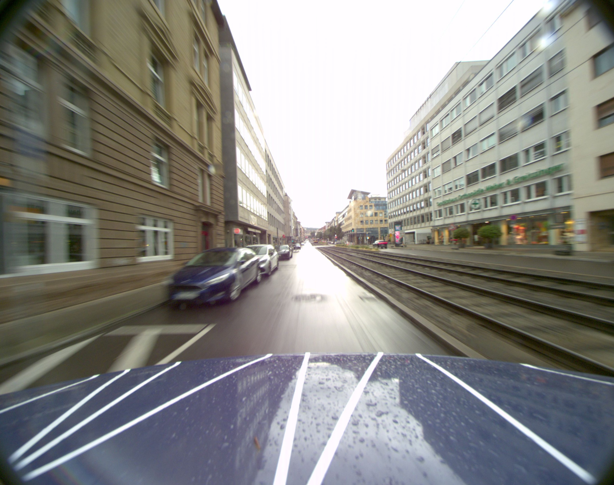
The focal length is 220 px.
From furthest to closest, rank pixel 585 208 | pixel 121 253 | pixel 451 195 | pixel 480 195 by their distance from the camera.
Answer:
1. pixel 451 195
2. pixel 480 195
3. pixel 585 208
4. pixel 121 253

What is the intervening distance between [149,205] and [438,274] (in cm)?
1243

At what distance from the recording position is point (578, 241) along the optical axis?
14822mm

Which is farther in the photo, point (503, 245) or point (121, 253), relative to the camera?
point (503, 245)

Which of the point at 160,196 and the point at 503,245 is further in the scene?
the point at 503,245

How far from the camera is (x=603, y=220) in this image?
14.1m

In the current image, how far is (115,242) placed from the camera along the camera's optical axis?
6.86 metres

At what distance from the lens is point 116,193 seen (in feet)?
22.7

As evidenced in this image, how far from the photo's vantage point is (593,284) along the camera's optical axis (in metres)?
6.55

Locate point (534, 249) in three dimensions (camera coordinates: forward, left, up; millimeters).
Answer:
(19068, -20066, -385)

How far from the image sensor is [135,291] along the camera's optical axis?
739cm

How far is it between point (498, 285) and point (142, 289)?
11947 mm

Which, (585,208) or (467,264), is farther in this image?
(585,208)

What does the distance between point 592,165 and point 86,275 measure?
2644 centimetres

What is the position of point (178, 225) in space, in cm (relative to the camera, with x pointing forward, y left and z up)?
(1019, 610, 93)

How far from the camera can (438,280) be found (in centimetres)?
826

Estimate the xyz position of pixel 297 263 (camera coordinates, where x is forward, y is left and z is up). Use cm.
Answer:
(1730, 87, -152)

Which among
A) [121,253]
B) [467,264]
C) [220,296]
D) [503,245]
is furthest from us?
[503,245]

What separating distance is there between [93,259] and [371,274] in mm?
9964

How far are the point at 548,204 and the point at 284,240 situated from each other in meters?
45.0

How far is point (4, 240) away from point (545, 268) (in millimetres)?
18892

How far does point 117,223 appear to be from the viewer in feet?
22.8

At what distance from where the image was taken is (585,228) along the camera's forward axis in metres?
14.4
